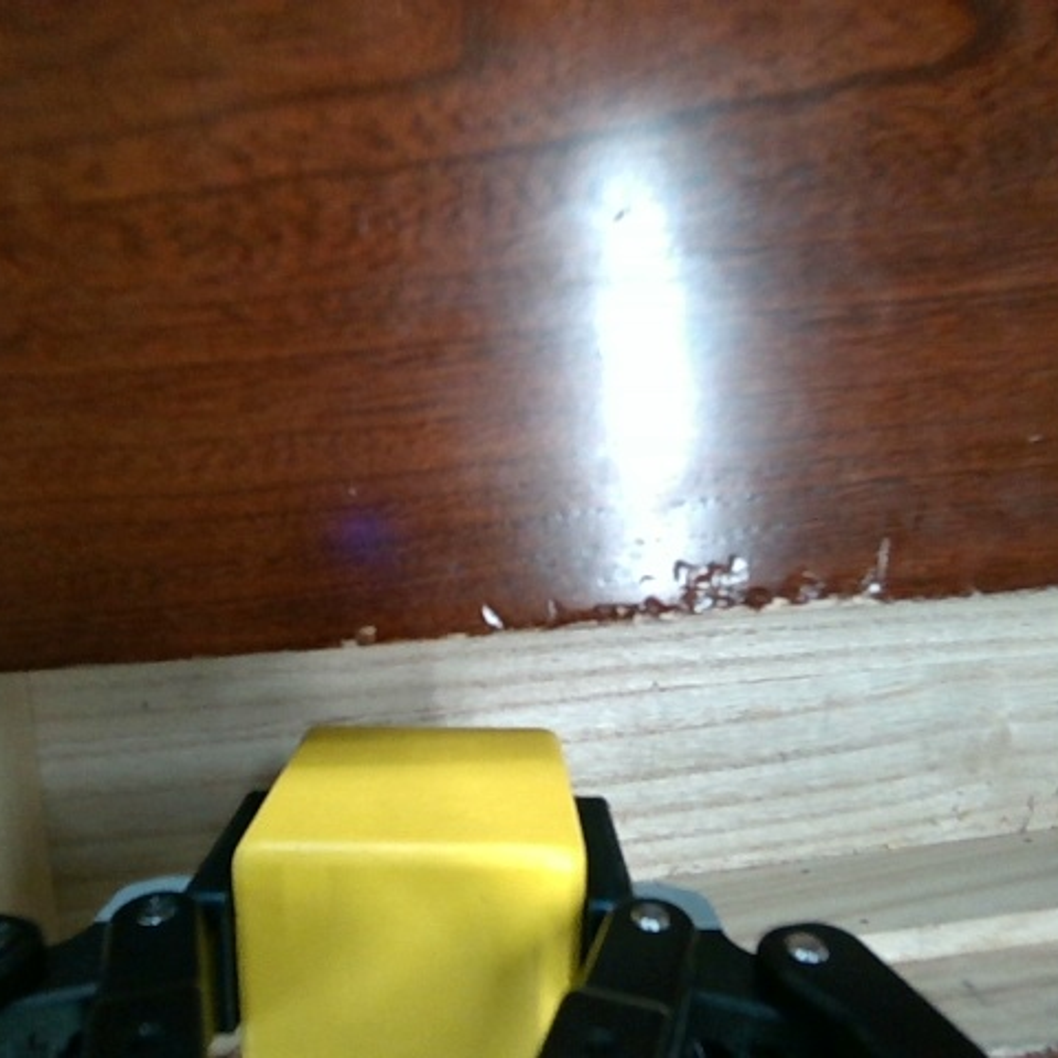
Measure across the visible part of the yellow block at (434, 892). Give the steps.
Physical size ≈ 4.8 cm
Opposite edges: (234, 892), (583, 892)
Size in the image = 583 − 234 = 349 px
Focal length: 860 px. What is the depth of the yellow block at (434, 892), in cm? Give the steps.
Depth = focal length × physical size ÷ size in the image = 860 × 4.8 ÷ 349 = 11.8 cm
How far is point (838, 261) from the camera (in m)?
0.15
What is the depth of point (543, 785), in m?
0.14
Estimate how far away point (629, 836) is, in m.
0.24
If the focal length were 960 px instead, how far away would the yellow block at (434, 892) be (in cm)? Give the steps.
Depth = focal length × physical size ÷ size in the image = 960 × 4.8 ÷ 349 = 13.2 cm
